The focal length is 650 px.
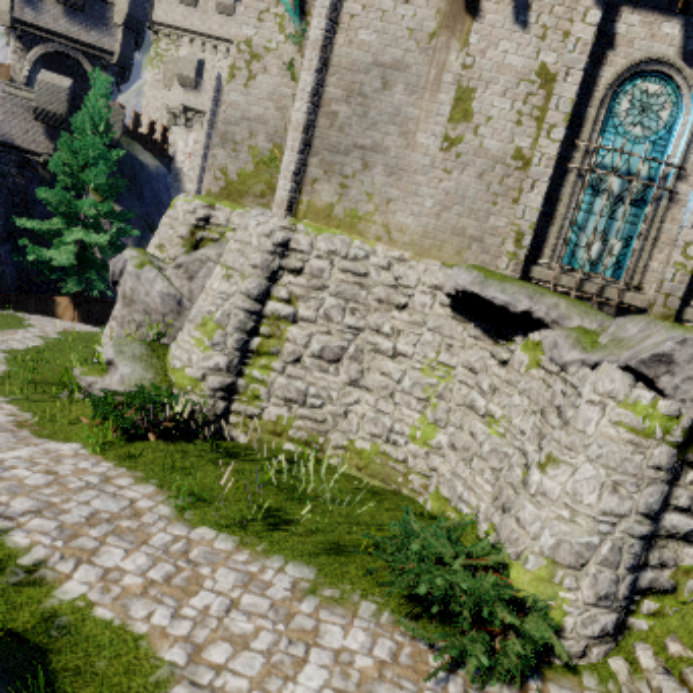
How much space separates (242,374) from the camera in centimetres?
1351

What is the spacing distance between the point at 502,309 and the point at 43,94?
1142 inches

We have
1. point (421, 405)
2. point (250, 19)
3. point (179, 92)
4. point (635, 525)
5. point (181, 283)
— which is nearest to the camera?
point (635, 525)

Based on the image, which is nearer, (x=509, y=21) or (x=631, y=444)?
(x=631, y=444)

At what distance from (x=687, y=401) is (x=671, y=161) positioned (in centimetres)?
646

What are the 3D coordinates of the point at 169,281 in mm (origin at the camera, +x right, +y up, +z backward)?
(-4049, 1402, -15733)

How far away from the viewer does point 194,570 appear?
25.3ft

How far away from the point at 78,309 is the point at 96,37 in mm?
16035

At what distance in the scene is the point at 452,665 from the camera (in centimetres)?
693

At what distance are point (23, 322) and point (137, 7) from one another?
21.9 m

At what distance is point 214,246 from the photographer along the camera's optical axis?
16.3 m

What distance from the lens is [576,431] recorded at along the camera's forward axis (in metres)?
8.10

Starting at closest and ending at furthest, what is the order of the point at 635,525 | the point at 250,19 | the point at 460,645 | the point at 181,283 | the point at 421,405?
the point at 460,645, the point at 635,525, the point at 421,405, the point at 181,283, the point at 250,19

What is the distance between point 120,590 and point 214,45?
5398 cm

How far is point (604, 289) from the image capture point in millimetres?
12616

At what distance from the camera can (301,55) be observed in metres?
16.7

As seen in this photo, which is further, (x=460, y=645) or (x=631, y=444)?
(x=631, y=444)

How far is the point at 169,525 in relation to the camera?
859cm

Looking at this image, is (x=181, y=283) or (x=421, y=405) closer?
(x=421, y=405)

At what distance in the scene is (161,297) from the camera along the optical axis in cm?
1498

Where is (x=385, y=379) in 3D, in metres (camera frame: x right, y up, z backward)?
(0.80, -0.70, -12.91)

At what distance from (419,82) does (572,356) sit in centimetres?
661

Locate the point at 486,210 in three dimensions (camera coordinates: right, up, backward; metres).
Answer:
(2.81, 2.60, -13.18)
